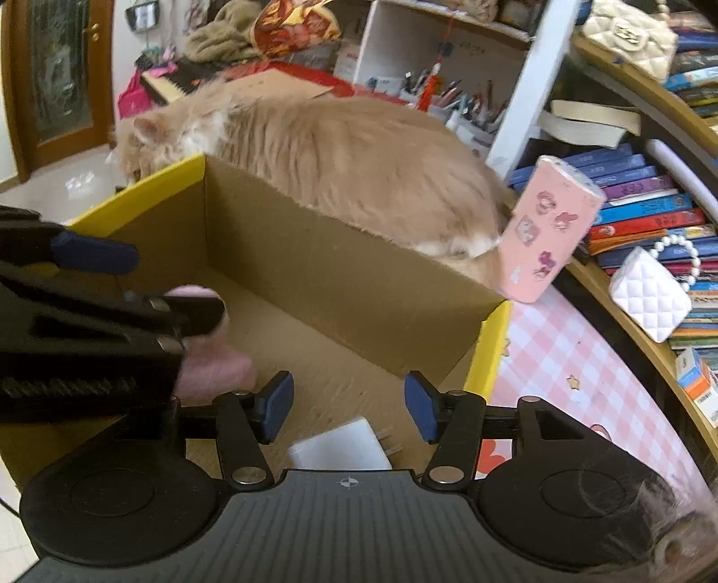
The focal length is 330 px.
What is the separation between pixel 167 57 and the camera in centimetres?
155.4

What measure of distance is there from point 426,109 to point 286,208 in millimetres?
374

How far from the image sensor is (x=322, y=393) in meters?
0.243

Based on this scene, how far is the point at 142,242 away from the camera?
0.673 ft

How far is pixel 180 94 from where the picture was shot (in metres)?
0.629

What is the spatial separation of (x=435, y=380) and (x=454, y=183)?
21.8 cm

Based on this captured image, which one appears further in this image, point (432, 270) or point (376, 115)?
point (376, 115)

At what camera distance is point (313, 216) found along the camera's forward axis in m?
0.207

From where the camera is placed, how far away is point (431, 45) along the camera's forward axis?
2.135 feet

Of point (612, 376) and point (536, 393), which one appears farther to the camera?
point (612, 376)

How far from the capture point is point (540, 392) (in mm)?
282

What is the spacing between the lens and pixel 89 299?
0.063 meters

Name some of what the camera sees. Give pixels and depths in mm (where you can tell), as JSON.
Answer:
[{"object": "pink checked cloth", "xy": [575, 359], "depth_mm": 323}, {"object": "cardboard floor", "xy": [341, 372], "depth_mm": 258}, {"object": "plush chick", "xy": [216, 363]}, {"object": "white charger", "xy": [341, 449]}]

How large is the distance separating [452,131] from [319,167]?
207mm

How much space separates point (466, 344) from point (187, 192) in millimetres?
224

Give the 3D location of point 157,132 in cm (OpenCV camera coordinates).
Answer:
(-20.8, -18.2, 29.3)

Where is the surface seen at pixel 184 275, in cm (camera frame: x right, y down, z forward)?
(-14.3, -2.0, 27.0)

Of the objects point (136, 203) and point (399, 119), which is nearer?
point (136, 203)
